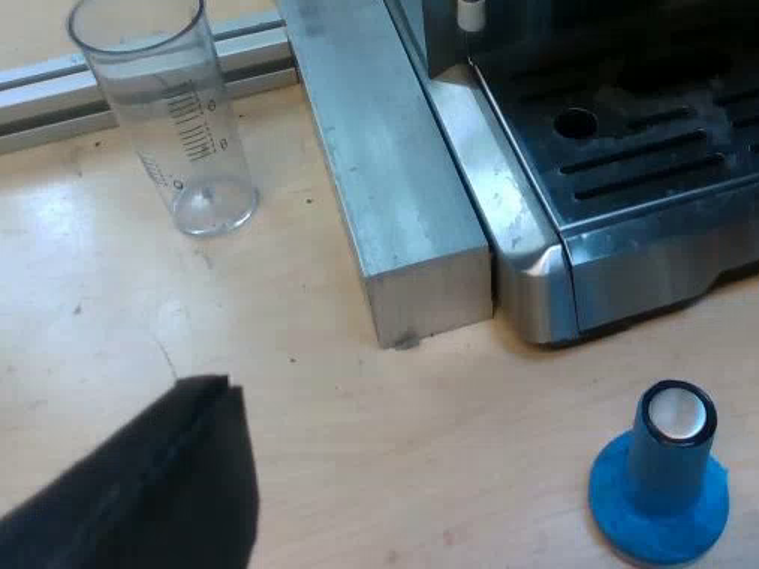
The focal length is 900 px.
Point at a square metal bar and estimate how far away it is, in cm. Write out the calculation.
Position in the image: (376, 150)
Opposite edges: (310, 102), (413, 70)
Size in pixels = √((413 - 310)² + (102 - 70)²) = 108 px
Real size ≈ 5.0 cm
Depth = focal length × real size / size in pixels = 900 × 5.0 / 108 = 41.7 cm
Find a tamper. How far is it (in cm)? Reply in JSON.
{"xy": [660, 476], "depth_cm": 29.9}
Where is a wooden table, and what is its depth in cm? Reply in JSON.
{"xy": [90, 301], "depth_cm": 40.9}
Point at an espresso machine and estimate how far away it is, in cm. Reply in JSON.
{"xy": [704, 30], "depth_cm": 43.2}
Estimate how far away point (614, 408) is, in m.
0.367
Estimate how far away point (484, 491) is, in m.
0.346
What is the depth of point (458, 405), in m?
0.370
